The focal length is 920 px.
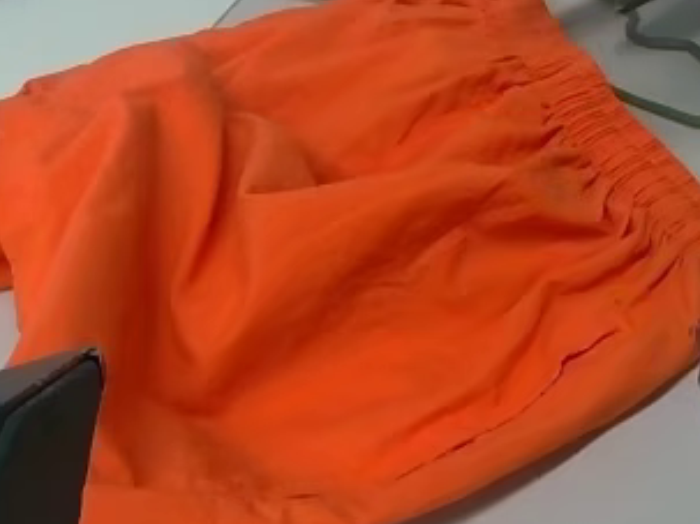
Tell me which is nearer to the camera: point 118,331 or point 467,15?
point 118,331

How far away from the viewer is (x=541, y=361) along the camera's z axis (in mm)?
288

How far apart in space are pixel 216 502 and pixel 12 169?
0.590 ft

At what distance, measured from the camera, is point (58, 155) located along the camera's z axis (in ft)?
1.15

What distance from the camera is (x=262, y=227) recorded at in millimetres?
309

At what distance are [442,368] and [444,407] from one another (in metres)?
0.02

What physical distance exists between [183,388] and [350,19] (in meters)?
0.22

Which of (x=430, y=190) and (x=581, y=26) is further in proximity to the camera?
(x=581, y=26)

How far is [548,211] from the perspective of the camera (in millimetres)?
318

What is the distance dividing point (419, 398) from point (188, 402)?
0.248 feet

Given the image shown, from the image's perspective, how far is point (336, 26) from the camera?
1.435 ft

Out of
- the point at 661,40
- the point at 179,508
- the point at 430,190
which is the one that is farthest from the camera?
the point at 661,40

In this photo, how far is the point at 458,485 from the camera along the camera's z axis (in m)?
0.26

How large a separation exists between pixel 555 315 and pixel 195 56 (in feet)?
0.64

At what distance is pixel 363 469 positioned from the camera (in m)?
0.27

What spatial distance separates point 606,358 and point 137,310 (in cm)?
15.2

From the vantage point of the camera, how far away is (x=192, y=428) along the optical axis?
0.28 metres

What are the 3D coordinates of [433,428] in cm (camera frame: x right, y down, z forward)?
(2.5, 5.1, 27.6)

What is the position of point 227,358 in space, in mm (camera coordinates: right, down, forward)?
(-40, 32, 295)

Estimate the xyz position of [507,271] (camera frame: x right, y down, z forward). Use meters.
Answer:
(0.053, 0.003, 0.313)

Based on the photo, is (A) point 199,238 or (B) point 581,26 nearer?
(A) point 199,238

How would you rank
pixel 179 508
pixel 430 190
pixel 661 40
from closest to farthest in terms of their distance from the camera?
pixel 179 508 < pixel 430 190 < pixel 661 40

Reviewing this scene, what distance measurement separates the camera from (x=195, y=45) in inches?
16.00
